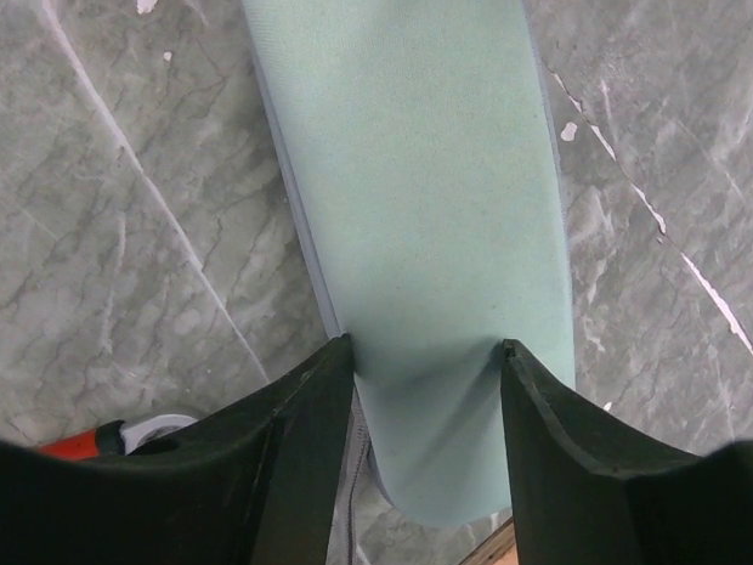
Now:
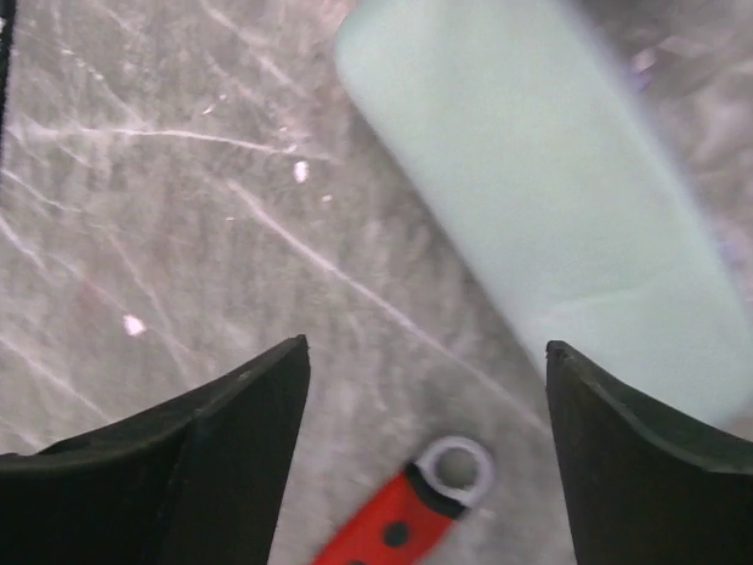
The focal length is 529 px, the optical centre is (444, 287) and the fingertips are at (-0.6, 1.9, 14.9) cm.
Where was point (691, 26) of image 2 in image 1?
[617, 127]
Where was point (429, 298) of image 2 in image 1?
[238, 245]
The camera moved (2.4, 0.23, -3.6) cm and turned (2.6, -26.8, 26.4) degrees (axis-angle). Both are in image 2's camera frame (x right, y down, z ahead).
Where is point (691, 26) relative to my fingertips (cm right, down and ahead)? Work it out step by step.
In image 1: (617, 127)
Lens distortion: small
Without the rotation = (617, 127) rotated by (-2.6, 26.8, -26.4) degrees = (826, -28)
Shift in x = 826 - 691 = 135 px
Pixels from centre = 826 - 444 = 382 px
Depth = (focal length * move right - pixels from centre * move ahead) / shift = (529 * 2.4 - 382 * (-3.6)) / 135 = (1269.6 - (-1375.2)) / 135 = 2644.8 / 135 = 19.6 cm
Right of the camera: about 9.3 cm
Down from the camera: about -9.8 cm
Offset = (right, down, depth) - fingertips = (9.3, -9.8, 19.6) - (-0.6, 1.9, 14.9) = (9.9, -11.7, 4.7) cm
Between the fingers? no
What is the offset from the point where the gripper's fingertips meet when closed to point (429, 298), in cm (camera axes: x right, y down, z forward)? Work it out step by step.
In image 1: (238, 245)
Lens distortion: small
Without the rotation = (238, 245) rotated by (-2.6, 26.8, -26.4) degrees = (495, 306)
Shift in x = 495 - 429 = 66 px
Pixels from centre = 495 - 444 = 51 px
Depth = (focal length * move right - pixels from centre * move ahead) / shift = (529 * 2.4 - 51 * (-3.6)) / 66 = (1269.6 - (-183.6)) / 66 = 1453.2 / 66 = 22.0 cm
Right of the camera = (x - centre x) * depth / focal length = (429 - 444) * 22.0 / 529 = -0.6 cm
Down from the camera = (y - centre y) * depth / focal length = (298 - 287) * 22.0 / 529 = 0.5 cm
Offset = (right, down, depth) - fingertips = (-0.6, 0.5, 22.0) - (-0.6, 1.9, 14.9) = (0.0, -1.4, 7.1) cm
Between the fingers? no
